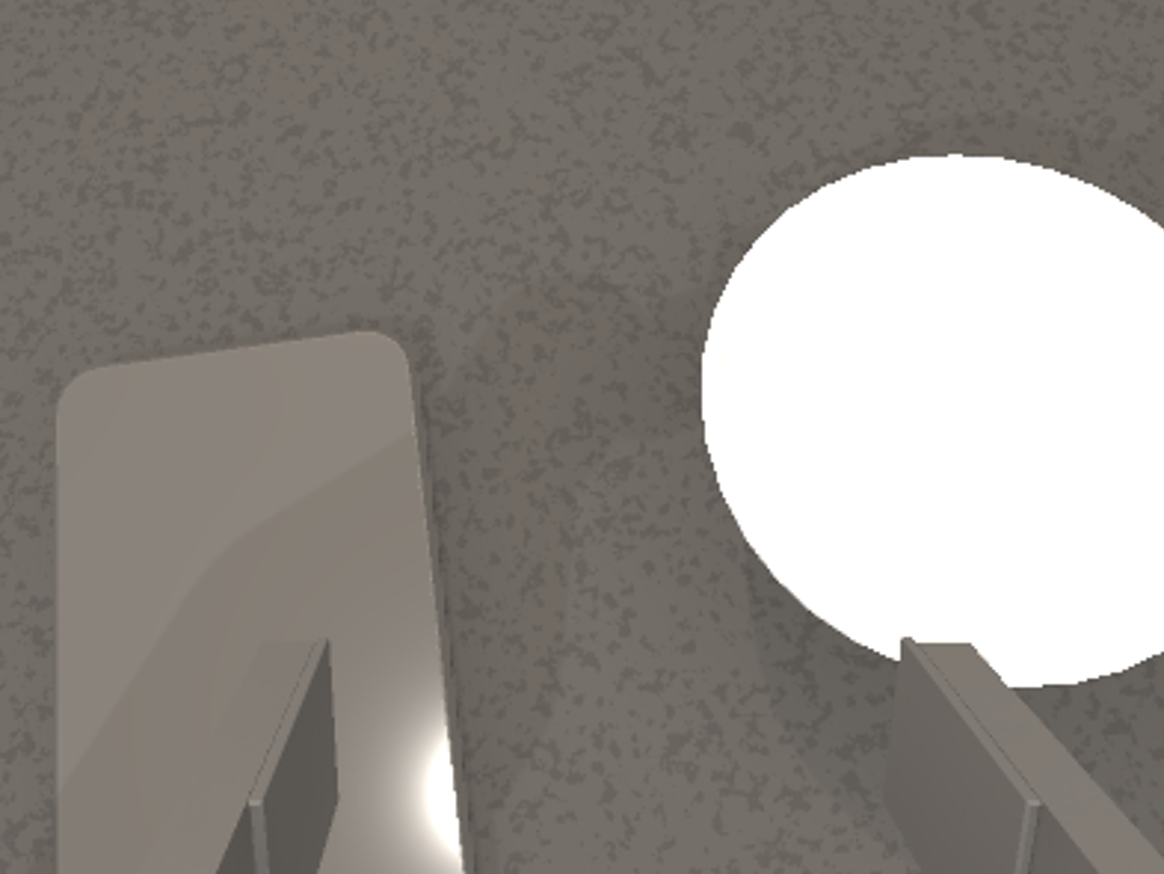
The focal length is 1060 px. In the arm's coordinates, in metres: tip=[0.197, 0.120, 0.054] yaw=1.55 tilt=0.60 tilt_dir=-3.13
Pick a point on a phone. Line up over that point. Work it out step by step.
Phone: at (155, 644)
Spot straight below the gripper: (590, 754)
Error right in the image ≈ -0.084 m
Error up in the image ≈ 0.020 m
Image right, in the arm's axes = (cos(yaw), sin(yaw)) = (cos(1.55), sin(1.55)) = (0.021, 1.000)
Image up, in the arm's axes = (-sin(yaw), cos(yaw)) = (-1.000, 0.021)
Move = error right × image right + error up × image up = -0.084 × (0.021, 1.000) + 0.020 × (-1.000, 0.021) = (-0.022, -0.084) m
Goal = tip + move = (0.197, 0.120) + (-0.022, -0.084) = (0.175, 0.036) m
Length of the move = √((-0.022)² + (-0.084)²) = 0.087 m
Lined up already (within 0.02 m)? 0.087 ≥ 0.02, so no
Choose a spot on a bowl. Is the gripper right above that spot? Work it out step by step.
Bowl: at (990, 419)
Spot straight below the gripper: (590, 754)
Error right in the image ≈ 0.085 m
Error up in the image ≈ 0.067 m
Image right, in the arm's axes = (cos(yaw), sin(yaw)) = (cos(1.55), sin(1.55)) = (0.021, 1.000)
Image up, in the arm's axes = (-sin(yaw), cos(yaw)) = (-1.000, 0.021)
Move = error right × image right + error up × image up = 0.085 × (0.021, 1.000) + 0.067 × (-1.000, 0.021) = (-0.065, 0.086) m
Goal = tip + move = (0.197, 0.120) + (-0.065, 0.086) = (0.132, 0.206) m
Length of the move = √((-0.065)² + 0.086²) = 0.108 m
Lined up (within 0.02 m)? 0.108 ≥ 0.02, so no
